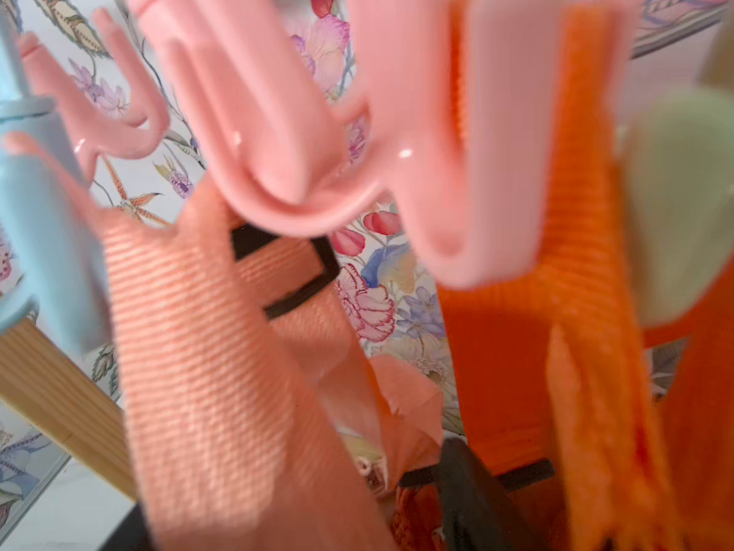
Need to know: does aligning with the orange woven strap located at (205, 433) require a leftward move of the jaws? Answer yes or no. Yes
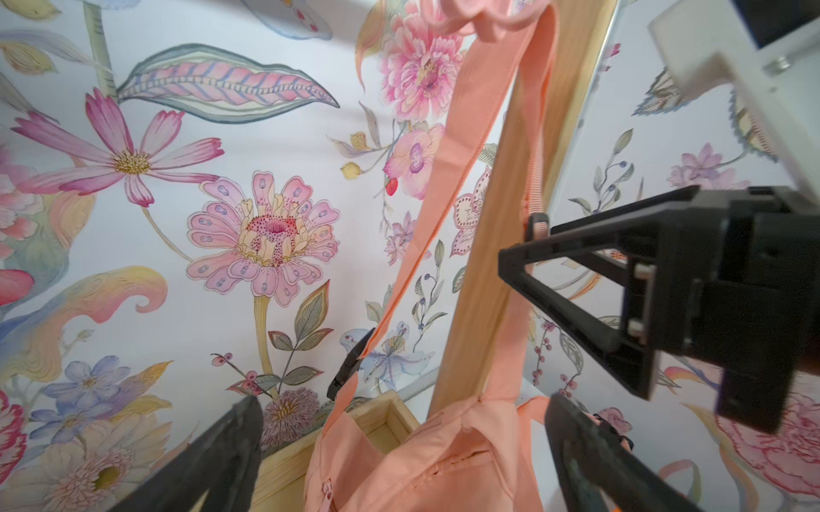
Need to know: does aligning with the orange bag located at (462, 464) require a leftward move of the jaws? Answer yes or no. No
